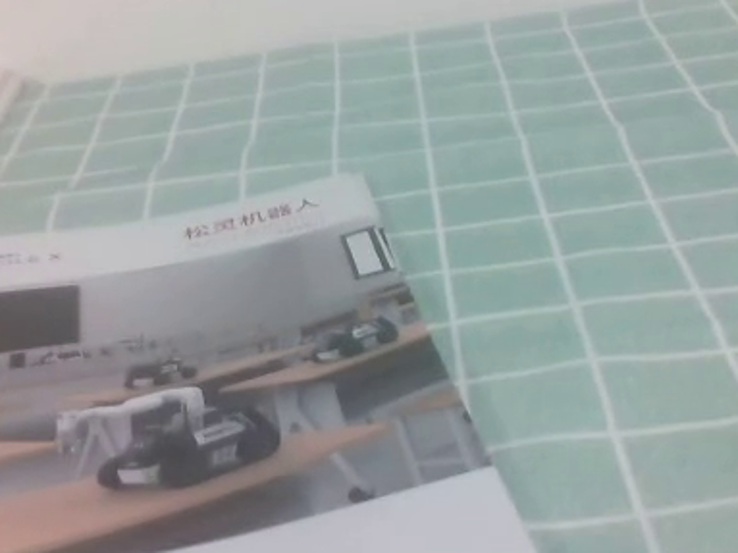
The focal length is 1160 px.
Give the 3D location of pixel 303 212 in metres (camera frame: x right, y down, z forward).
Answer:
(-0.031, -0.030, 0.543)

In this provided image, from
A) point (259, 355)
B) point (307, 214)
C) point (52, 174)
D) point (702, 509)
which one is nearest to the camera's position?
point (702, 509)

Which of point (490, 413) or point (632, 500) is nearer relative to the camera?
point (632, 500)

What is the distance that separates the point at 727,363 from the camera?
0.403 metres

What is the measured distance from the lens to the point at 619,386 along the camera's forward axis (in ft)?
1.314

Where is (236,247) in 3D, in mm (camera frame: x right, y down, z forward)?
(-60, -13, 523)

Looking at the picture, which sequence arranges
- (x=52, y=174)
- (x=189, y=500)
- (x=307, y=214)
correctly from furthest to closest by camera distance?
(x=52, y=174)
(x=307, y=214)
(x=189, y=500)

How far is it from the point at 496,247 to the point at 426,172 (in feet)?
0.286

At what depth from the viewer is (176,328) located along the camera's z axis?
0.471 metres

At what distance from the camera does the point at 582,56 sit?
2.197 feet

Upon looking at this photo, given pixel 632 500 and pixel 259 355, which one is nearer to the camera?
pixel 632 500

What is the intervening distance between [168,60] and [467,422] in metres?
0.450

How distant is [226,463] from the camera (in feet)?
1.279

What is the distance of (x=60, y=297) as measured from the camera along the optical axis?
0.504 m

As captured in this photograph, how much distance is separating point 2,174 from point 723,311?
15.80 inches

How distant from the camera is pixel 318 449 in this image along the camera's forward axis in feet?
1.276

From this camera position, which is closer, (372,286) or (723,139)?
(372,286)

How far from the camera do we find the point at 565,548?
0.337 metres

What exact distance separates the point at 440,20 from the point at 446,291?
0.326 meters

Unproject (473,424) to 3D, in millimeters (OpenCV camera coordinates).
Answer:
(35, 50, 389)

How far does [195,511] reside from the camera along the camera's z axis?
0.371 m

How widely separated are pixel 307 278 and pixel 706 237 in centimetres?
16.5

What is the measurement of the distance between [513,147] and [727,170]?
106 millimetres
